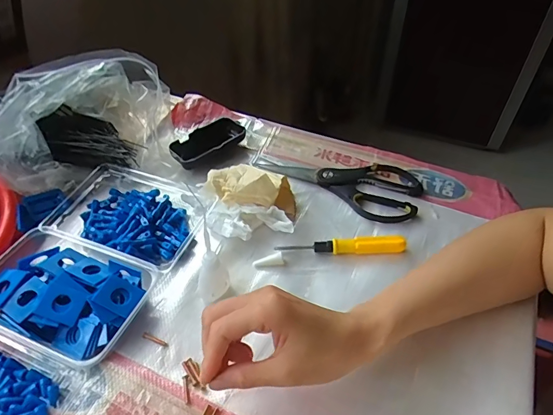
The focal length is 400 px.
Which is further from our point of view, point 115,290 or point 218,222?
point 218,222

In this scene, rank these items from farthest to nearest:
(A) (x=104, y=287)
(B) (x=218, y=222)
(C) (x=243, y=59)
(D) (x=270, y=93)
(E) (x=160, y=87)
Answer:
(D) (x=270, y=93) → (C) (x=243, y=59) → (E) (x=160, y=87) → (B) (x=218, y=222) → (A) (x=104, y=287)

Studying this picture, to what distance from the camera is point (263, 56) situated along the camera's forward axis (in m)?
1.46

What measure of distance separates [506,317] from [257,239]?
0.890 feet

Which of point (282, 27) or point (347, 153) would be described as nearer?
point (347, 153)

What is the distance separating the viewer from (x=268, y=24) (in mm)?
1333

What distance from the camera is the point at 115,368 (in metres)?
0.37

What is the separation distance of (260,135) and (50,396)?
1.366ft

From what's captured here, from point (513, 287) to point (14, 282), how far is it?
0.49 meters

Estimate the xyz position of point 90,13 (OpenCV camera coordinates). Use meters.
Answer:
(-0.608, -0.635, 1.301)

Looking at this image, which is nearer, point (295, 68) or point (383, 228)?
point (383, 228)

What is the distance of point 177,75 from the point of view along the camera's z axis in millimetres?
1536

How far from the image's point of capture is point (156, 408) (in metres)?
0.34

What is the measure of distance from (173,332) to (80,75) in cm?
37.7

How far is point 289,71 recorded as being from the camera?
1.54 meters

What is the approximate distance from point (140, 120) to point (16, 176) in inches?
6.87

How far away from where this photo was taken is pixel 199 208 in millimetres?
494

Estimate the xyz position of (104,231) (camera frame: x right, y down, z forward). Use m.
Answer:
(-0.199, 0.027, 0.460)

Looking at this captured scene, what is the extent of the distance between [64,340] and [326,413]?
0.25 m

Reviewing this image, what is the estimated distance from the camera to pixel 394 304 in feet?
1.10

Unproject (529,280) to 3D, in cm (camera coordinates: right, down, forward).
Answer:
(24.0, 7.0, 37.7)

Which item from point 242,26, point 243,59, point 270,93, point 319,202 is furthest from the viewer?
point 270,93

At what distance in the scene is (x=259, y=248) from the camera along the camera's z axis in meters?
0.46
